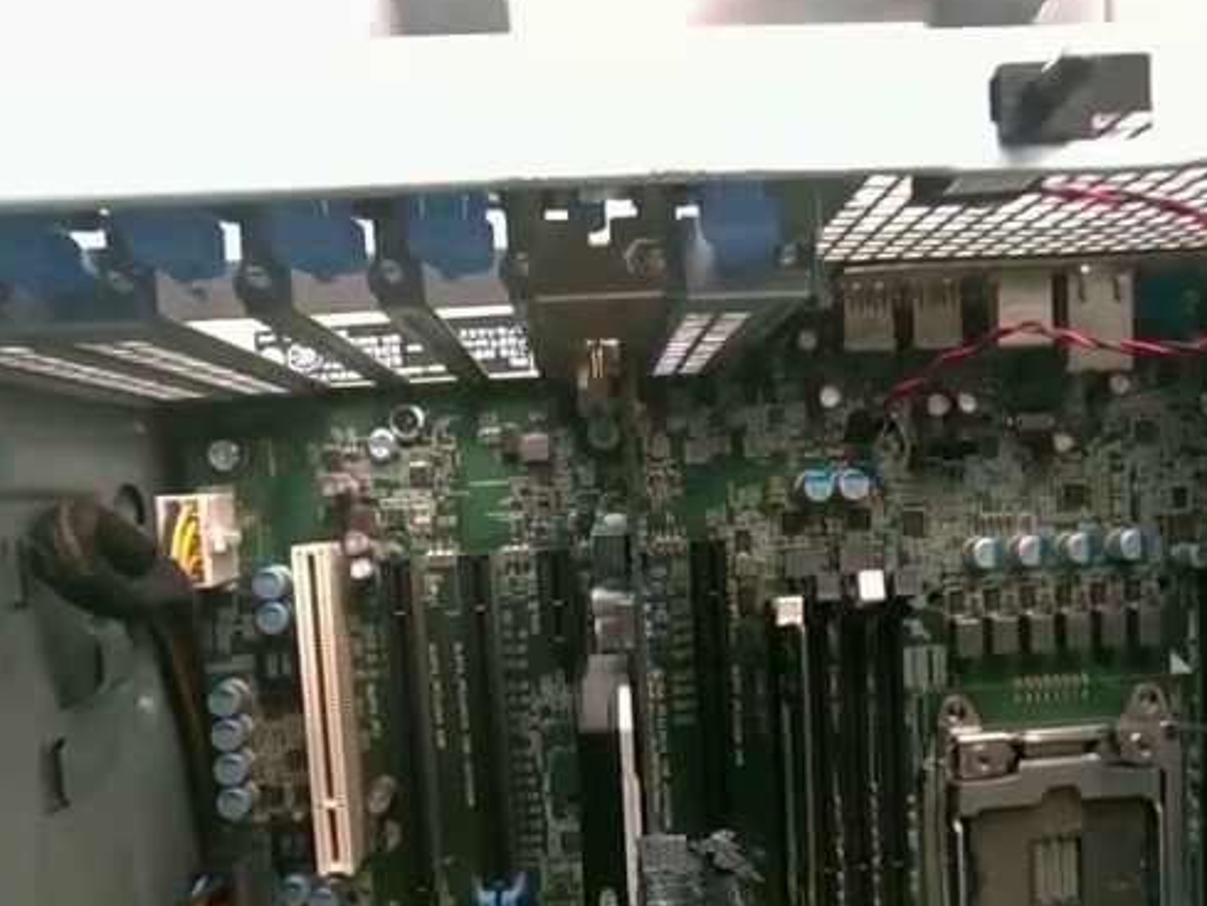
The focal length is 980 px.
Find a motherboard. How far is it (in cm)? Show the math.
Position in the image: (791, 610)
Edge pixels: (206, 642), (1201, 661)
Size in pixels = sqrt((1201 - 206)**2 + (661 - 642)**2) = 995 px
Physical size ~ 27.5 cm
Depth = focal length * physical size / size in pixels = 980 * 27.5 / 995 = 27.1 cm
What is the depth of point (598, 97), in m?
0.11
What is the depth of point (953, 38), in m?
0.11
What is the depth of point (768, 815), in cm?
26.7
